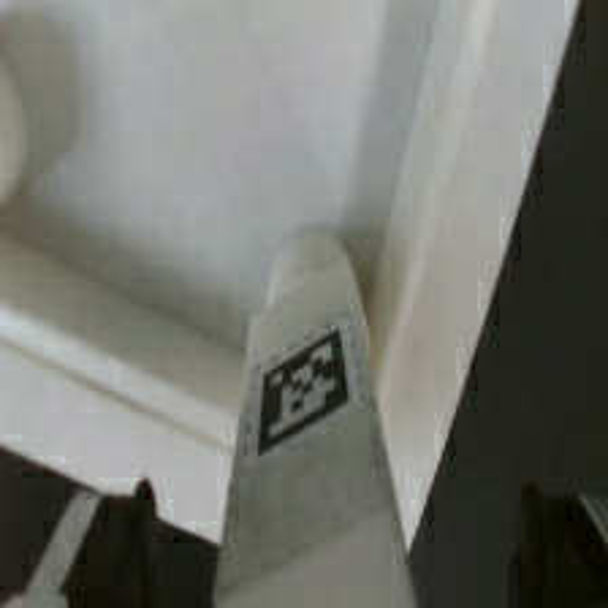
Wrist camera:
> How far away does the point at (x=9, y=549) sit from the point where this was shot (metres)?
0.176 metres
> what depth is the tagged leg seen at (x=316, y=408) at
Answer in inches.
3.6 inches
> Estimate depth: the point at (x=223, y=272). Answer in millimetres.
154 millimetres
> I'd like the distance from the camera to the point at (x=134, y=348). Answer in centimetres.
13.8 centimetres
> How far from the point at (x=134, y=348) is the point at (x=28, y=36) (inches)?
2.5 inches
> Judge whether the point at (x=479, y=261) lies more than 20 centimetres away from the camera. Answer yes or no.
No
